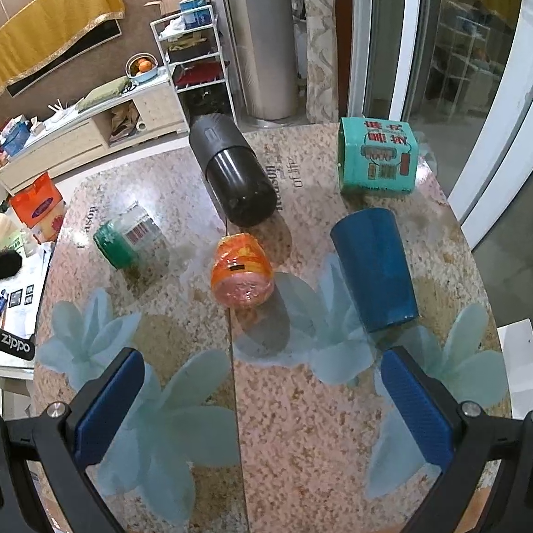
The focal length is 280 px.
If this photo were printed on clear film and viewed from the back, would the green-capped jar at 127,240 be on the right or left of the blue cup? right
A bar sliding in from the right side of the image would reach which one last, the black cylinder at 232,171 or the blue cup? the black cylinder
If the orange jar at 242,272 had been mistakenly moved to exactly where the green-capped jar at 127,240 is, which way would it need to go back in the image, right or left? right
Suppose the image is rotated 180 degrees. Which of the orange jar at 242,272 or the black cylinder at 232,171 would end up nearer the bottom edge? the black cylinder
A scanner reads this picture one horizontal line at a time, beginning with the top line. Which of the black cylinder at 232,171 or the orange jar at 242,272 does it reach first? the black cylinder
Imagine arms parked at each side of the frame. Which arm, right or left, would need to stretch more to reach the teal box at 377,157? left
